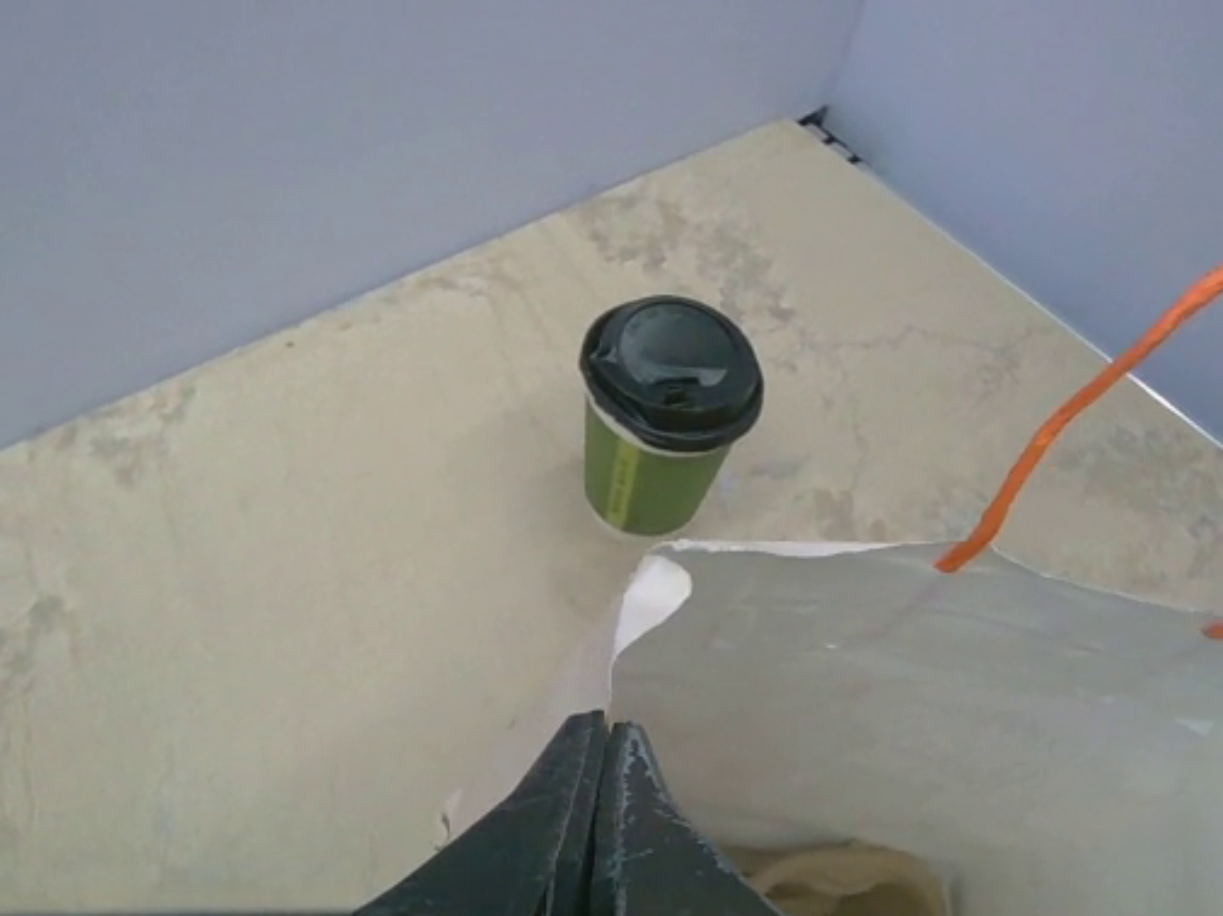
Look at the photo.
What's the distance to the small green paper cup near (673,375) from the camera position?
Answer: around 0.450 meters
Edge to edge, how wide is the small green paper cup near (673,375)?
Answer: around 0.084 meters
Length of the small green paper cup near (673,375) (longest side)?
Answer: around 0.120 meters
